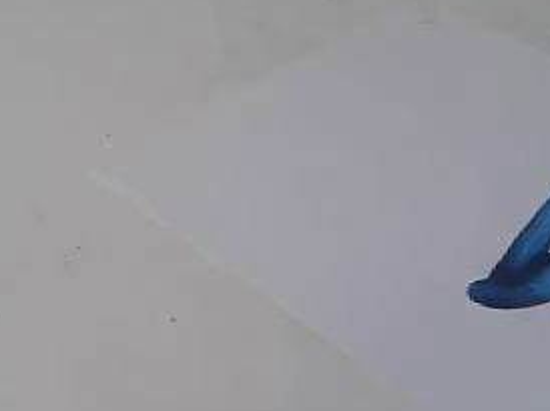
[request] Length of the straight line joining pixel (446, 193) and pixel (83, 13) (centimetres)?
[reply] approx 21.2 cm
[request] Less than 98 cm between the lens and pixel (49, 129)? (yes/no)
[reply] yes
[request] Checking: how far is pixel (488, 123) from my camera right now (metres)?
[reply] It's roughly 0.439 m from the lens.
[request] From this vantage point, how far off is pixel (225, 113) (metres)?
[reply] About 0.434 m.
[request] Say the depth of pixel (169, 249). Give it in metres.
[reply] Estimated at 0.360 m.
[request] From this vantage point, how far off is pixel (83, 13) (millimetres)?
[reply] I'd estimate 496 mm.
